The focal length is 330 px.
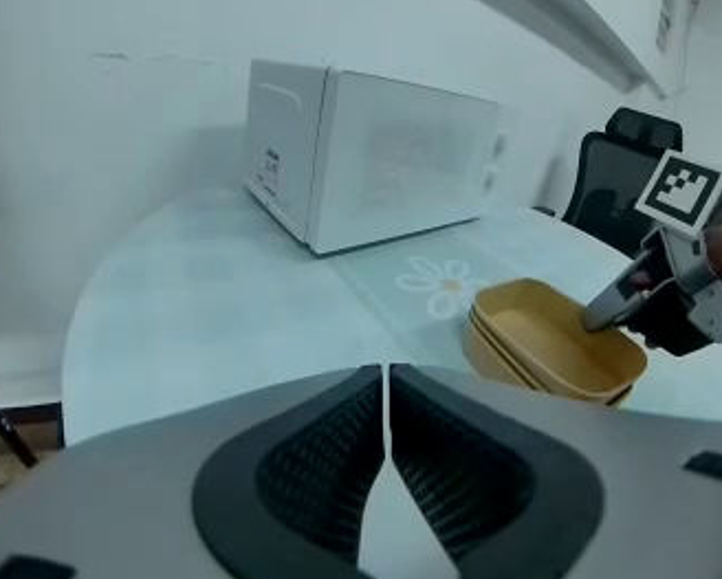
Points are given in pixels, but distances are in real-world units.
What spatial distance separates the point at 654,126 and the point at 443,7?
1112 millimetres

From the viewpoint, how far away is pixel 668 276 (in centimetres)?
22.3

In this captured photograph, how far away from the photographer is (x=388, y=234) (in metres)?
0.516

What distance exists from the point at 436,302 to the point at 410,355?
0.355 ft

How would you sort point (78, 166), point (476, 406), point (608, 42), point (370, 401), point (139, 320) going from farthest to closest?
point (608, 42), point (78, 166), point (139, 320), point (370, 401), point (476, 406)

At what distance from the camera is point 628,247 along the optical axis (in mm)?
1202

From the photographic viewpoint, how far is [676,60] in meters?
1.505

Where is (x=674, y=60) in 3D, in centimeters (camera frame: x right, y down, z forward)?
(238.1, -155.8, 148.3)

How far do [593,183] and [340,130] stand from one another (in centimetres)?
142.2

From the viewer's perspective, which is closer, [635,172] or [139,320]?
[139,320]

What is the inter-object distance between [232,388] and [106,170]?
585 mm

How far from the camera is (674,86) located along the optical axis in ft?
5.524

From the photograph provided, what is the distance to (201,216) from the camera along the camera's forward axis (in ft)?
1.655

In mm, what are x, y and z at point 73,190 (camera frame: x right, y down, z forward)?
(-593, -168, 546)

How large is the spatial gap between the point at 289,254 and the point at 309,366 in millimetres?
197

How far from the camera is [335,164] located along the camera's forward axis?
37.9cm

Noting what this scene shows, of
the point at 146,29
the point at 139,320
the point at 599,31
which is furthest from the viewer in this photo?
the point at 599,31

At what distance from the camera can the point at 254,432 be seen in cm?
7.3

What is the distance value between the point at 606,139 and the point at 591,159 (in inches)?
4.60

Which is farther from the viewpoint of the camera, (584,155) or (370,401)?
(584,155)

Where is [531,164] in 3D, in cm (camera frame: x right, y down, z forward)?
(77.8, -54.1, 131.6)

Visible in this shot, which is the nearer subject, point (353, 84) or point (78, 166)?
point (353, 84)

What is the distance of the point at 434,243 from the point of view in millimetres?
572
